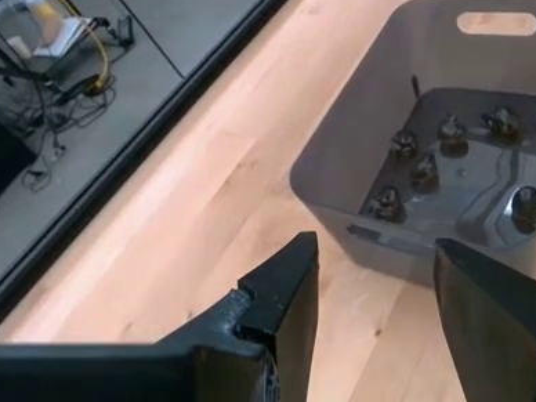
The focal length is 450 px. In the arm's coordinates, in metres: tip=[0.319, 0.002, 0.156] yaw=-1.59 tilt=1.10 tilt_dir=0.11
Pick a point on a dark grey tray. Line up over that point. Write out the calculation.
Dark grey tray: at (463, 147)
Spot straight below the gripper: below the picture
Gap right in the picture ≈ 0.053 m
Gap up in the picture ≈ 0.184 m
Picture right, in the arm's axes = (cos(yaw), sin(yaw)) = (cos(-1.59), sin(-1.59)) = (-0.019, -1.000)
Picture up, in the arm's axes = (-sin(yaw), cos(yaw)) = (1.000, -0.019)
Move = gap right × picture right + gap up × picture up = 0.053 × (-0.019, -1.000) + 0.184 × (1.000, -0.019) = (0.183, -0.056) m
Target = tip + move = (0.319, 0.002) + (0.183, -0.056) = (0.502, -0.054) m
Length of the move = √(0.183² + (-0.056)²) = 0.191 m
Lined up before moving (within 0.02 m)? 0.191 ≥ 0.02, so no
